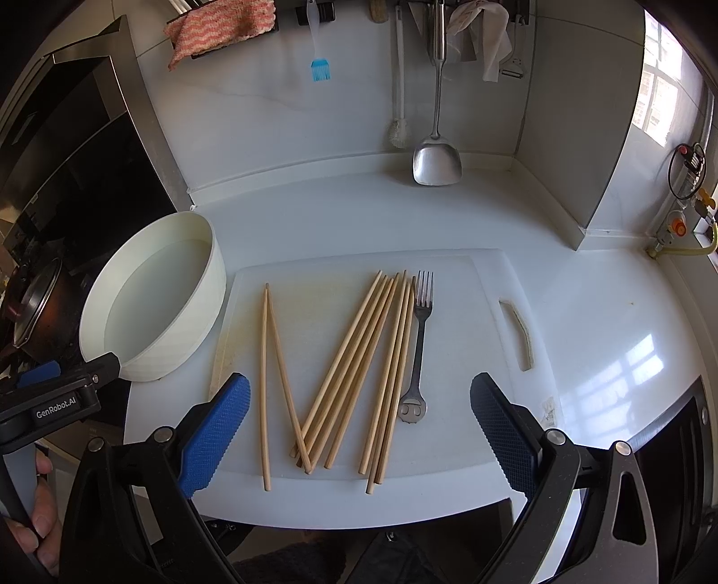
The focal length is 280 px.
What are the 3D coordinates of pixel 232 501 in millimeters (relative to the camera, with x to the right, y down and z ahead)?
(-132, 200, 209)

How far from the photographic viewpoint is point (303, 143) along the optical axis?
1.510 ft

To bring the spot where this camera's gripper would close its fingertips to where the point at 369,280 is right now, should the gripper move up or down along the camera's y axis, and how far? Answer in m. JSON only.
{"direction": "up", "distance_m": 0.069}

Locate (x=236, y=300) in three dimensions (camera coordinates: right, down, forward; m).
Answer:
(-0.165, -0.009, 0.340)

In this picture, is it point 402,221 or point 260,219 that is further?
point 260,219

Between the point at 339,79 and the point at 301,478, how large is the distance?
0.574 metres

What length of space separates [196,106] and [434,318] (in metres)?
0.551

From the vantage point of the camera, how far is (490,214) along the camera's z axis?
1.381ft

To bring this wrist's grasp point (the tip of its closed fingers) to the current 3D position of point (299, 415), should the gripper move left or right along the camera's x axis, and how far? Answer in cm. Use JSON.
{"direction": "left", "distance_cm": 6.1}

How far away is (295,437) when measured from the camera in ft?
0.769

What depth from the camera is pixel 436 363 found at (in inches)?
10.79

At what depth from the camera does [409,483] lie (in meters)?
0.214

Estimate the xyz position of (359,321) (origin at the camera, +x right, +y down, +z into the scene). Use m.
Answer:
(-0.001, 0.017, 0.306)

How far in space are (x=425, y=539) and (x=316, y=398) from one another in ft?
0.596

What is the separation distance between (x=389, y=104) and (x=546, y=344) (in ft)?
1.542

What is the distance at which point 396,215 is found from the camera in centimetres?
42.6

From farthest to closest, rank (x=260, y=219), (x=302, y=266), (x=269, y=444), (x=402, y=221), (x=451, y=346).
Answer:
(x=260, y=219) → (x=402, y=221) → (x=302, y=266) → (x=451, y=346) → (x=269, y=444)

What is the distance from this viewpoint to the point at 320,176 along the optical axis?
0.513 m

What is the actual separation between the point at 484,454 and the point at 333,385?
0.166 metres

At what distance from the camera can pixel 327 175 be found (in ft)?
1.682

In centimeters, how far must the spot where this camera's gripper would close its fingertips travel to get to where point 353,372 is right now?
14.3

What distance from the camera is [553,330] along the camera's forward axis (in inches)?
11.47

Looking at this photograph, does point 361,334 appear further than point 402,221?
No

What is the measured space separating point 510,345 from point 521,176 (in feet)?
1.400

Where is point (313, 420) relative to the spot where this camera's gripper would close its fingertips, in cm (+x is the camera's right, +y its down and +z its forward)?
(-4.7, 7.3, 11.9)

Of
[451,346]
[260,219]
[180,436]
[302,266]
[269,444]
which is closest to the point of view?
[180,436]

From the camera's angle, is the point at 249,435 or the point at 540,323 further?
the point at 540,323
